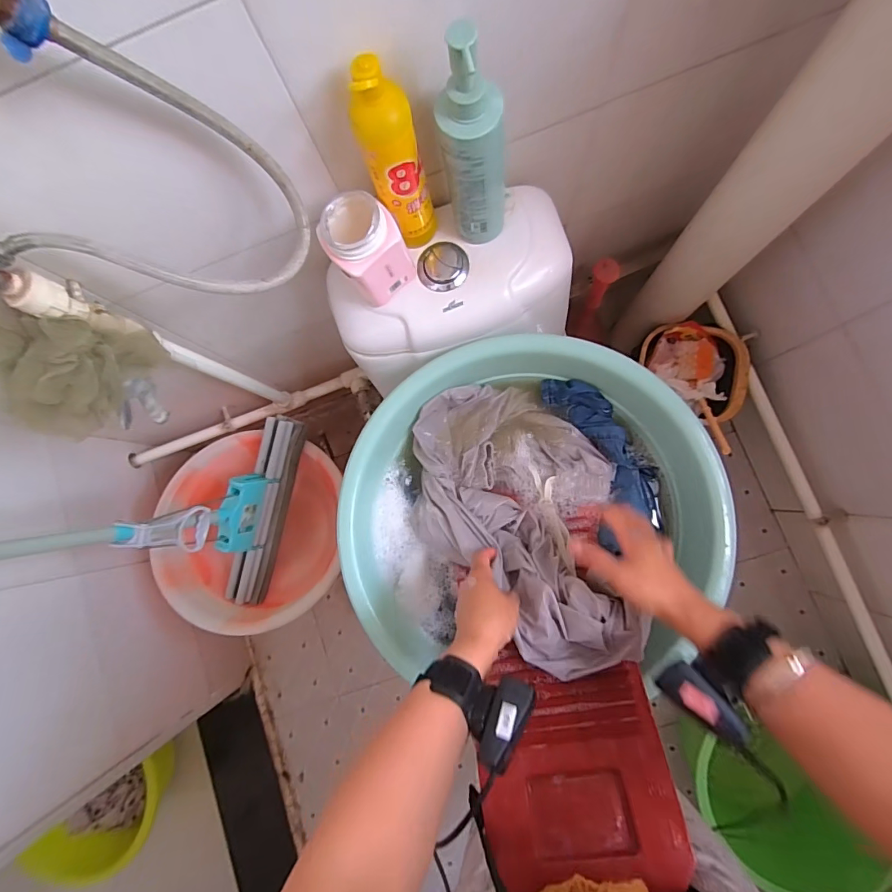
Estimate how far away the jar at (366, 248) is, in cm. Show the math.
Edge pixels: (331, 200), (406, 284)
Physical size ≈ 13.5 cm
Apparent size = sqrt((406 - 331)^2 + (284 - 200)^2) = 113 px
Focal length ≈ 450 px
Distance = focal length * physical size / apparent size = 450 * 13.5 / 113 = 53.8 cm
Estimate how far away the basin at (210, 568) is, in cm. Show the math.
Edge pixels: (246, 430), (244, 635)
Physical size ≈ 41.3 cm
Apparent size = sqrt((246 - 244)^2 + (635 - 430)^2) = 205 px
Distance = focal length * physical size / apparent size = 450 * 41.3 / 205 = 90.7 cm
